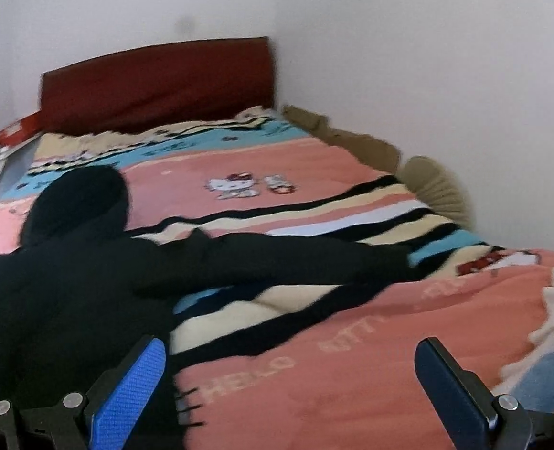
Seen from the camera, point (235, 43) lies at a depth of 153 centimetres.
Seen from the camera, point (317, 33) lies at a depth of 111 centimetres.
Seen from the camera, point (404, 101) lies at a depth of 74 centimetres.
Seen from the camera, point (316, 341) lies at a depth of 33 centimetres.
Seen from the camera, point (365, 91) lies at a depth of 91 centimetres.
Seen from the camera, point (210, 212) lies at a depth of 70 centimetres.
